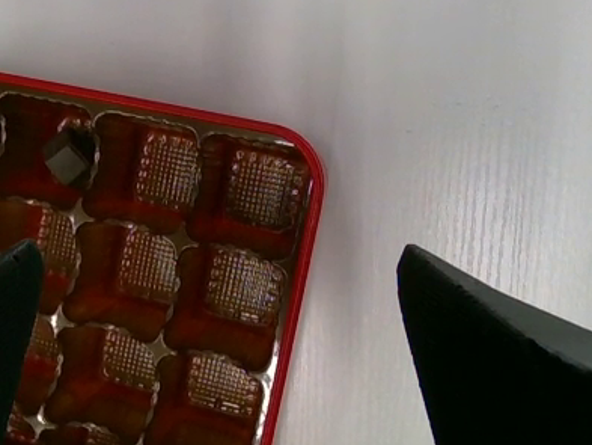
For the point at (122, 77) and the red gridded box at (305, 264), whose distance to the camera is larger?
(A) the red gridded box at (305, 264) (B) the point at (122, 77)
(B)
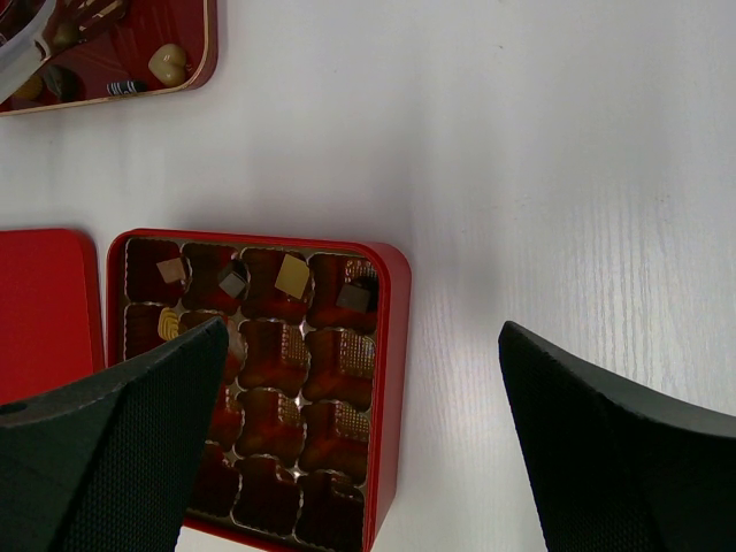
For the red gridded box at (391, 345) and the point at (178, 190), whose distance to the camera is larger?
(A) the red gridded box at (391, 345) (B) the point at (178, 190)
(B)
